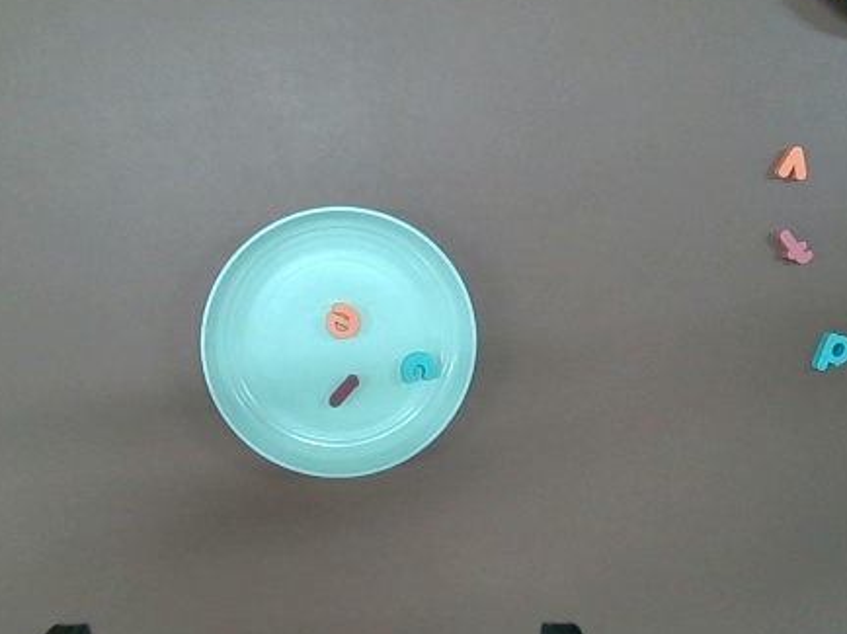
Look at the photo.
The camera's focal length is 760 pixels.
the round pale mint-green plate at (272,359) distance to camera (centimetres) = 56
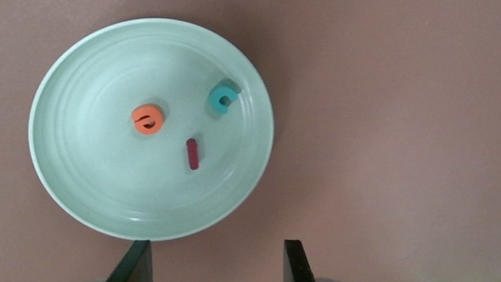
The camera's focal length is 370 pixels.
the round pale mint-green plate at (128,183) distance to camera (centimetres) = 34
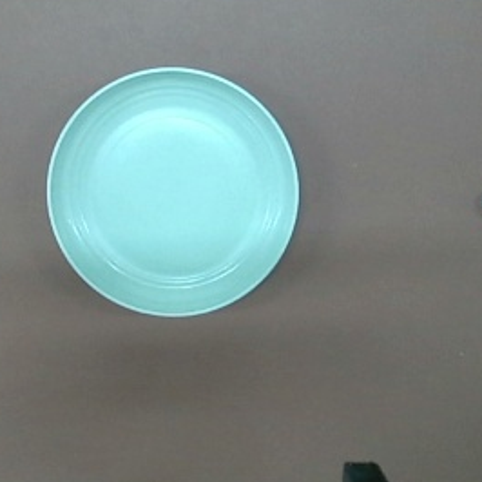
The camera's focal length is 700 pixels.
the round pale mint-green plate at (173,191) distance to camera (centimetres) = 57
